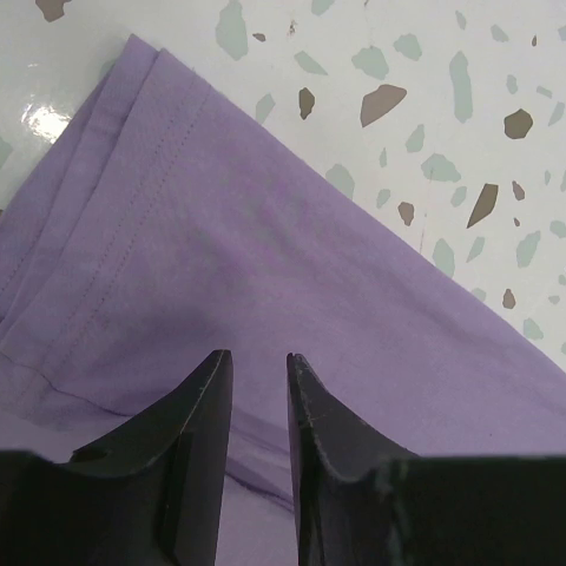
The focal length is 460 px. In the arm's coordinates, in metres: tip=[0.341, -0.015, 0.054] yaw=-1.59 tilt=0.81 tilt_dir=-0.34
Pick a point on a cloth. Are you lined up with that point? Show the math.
Cloth: pixel (166, 238)
Spot straight below the gripper: (229, 338)
Error right in the picture ≈ -0.025 m
Error up in the picture ≈ 0.041 m
Picture right, in the arm's axes = (cos(yaw), sin(yaw)) = (cos(-1.59), sin(-1.59)) = (-0.019, -1.000)
Picture up, in the arm's axes = (-sin(yaw), cos(yaw)) = (1.000, -0.019)
Move = error right × picture right + error up × picture up = -0.025 × (-0.019, -1.000) + 0.041 × (1.000, -0.019) = (0.041, 0.024) m
Goal = tip + move = (0.341, -0.015) + (0.041, 0.024) = (0.382, 0.009) m
Length of the move = √(0.041² + 0.024²) = 0.048 m
Lined up (within 0.02 m)? 0.048 ≥ 0.02, so no
